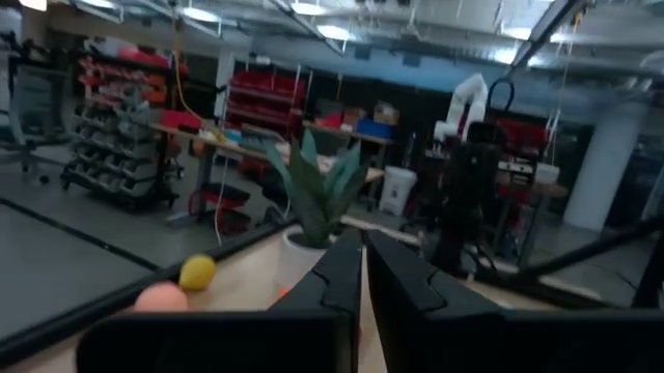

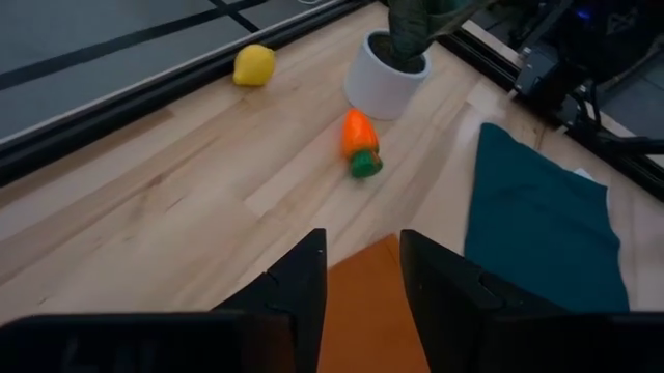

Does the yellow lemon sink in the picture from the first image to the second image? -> No.
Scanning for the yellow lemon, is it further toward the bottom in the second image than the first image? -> No.
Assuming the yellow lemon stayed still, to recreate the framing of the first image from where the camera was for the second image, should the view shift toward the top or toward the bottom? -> Toward the top.
